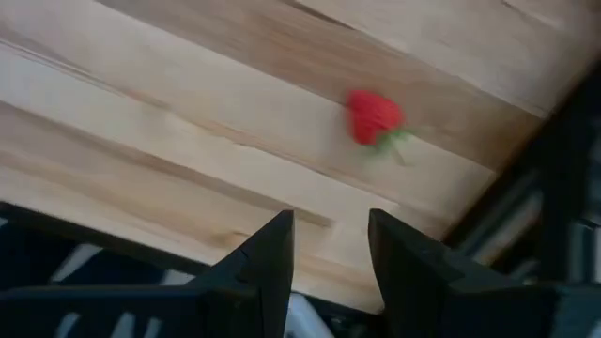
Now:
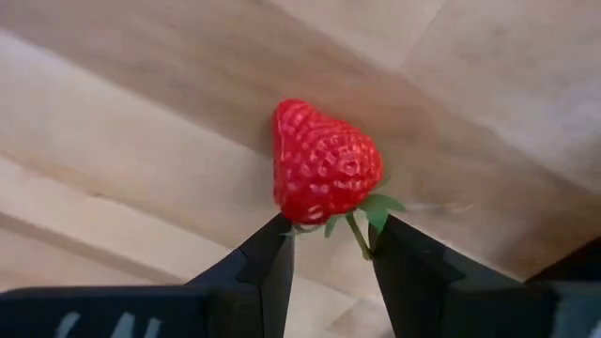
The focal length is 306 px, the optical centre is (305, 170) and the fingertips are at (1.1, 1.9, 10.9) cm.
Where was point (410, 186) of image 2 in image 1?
[421, 116]
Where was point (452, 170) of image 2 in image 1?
[442, 104]
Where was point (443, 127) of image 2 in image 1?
[433, 78]
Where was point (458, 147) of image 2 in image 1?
[444, 89]
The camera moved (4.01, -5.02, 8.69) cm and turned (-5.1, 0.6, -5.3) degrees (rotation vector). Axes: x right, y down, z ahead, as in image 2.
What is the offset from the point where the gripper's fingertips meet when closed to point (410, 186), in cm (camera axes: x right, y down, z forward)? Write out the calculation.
Same point in image 1: (421, 116)
Lens distortion: small
Corrected for the turn = (421, 116) rotated by (5.1, -0.6, 5.3) degrees = (425, 99)
Shift in y = 99 - 186 = -87 px
Pixels from centre = 99 - 170 = -71 px
Depth = (focal length * move down - pixels from centre * move ahead) / shift = (306 * (-5.02) - (-71) * 8.69) / (-87) = (-1536.12 - (-616.99)) / (-87) = -919.13 / (-87) = 10.6 cm
Right of the camera = (x - centre x) * depth / focal length = (410 - 305) * 10.6 / 306 = 3.6 cm
Down from the camera = (y - centre y) * depth / focal length = (186 - 170) * 10.6 / 306 = 0.6 cm
Offset = (right, down, depth) - fingertips = (3.6, 0.6, 10.6) - (1.1, 1.9, 10.9) = (2.5, -1.3, -0.3) cm
Between the fingers? maybe
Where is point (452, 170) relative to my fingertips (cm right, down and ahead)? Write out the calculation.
Same point in image 1: (442, 104)
Lens distortion: small
Corrected for the turn = (442, 104) rotated by (5.1, -0.6, 5.3) degrees = (448, 88)
Shift in y = 88 - 170 = -82 px
Pixels from centre = 88 - 170 = -82 px
Depth = (focal length * move down - pixels from centre * move ahead) / shift = (306 * (-5.02) - (-82) * 8.69) / (-82) = (-1536.12 - (-712.58)) / (-82) = -823.54 / (-82) = 10.0 cm
Right of the camera = (x - centre x) * depth / focal length = (452 - 305) * 10.0 / 306 = 4.8 cm
Down from the camera = (y - centre y) * depth / focal length = (170 - 170) * 10.0 / 306 = 0.0 cm
Offset = (right, down, depth) - fingertips = (4.8, 0.0, 10.0) - (1.1, 1.9, 10.9) = (3.7, -1.9, -0.9) cm
Between the fingers? no
